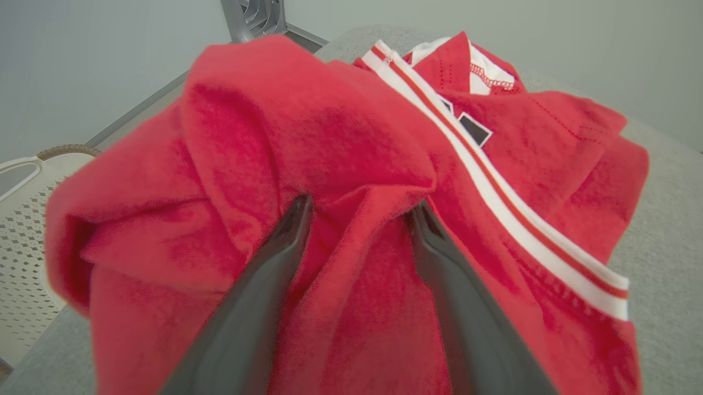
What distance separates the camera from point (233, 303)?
0.215ft

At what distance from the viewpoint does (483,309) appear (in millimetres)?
66

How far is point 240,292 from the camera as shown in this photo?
68 millimetres
